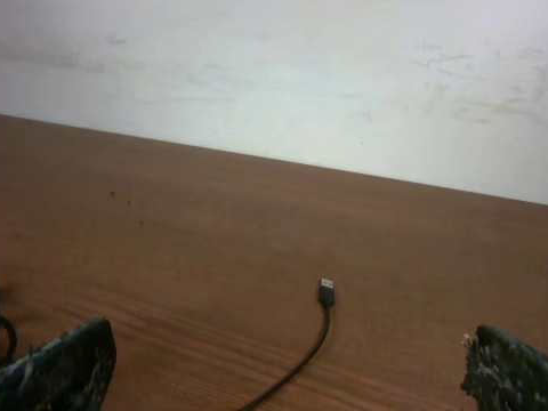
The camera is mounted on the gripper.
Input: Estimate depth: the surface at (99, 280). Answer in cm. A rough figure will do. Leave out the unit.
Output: 37
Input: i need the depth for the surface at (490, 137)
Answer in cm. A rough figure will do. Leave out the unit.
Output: 53
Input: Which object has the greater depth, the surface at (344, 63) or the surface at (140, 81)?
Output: surface at (140, 81)
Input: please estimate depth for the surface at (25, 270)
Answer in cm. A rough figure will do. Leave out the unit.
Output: 38
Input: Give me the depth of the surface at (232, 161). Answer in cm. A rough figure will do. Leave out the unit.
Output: 65
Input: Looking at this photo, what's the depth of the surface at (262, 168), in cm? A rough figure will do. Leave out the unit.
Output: 63
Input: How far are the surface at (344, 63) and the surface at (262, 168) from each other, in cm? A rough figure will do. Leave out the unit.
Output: 21
